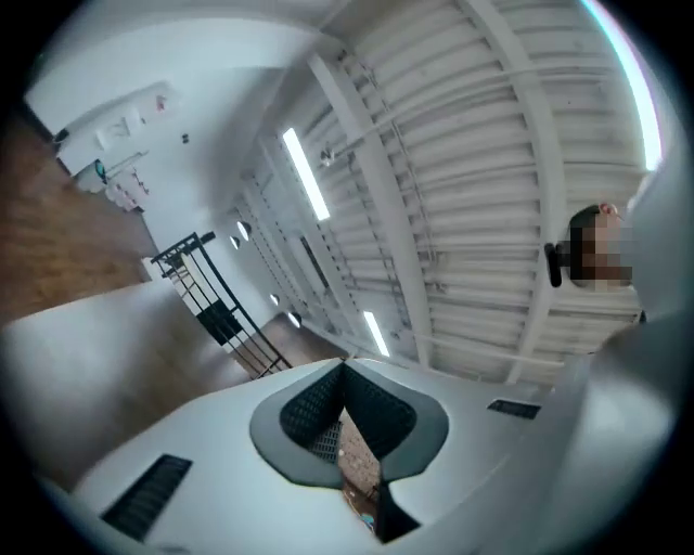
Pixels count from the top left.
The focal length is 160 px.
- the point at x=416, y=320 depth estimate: 2320mm
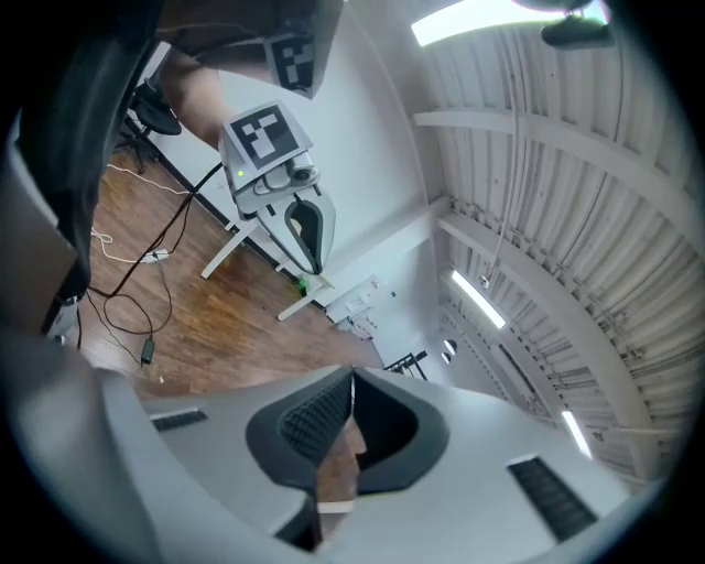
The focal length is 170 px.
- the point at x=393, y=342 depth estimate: 5434mm
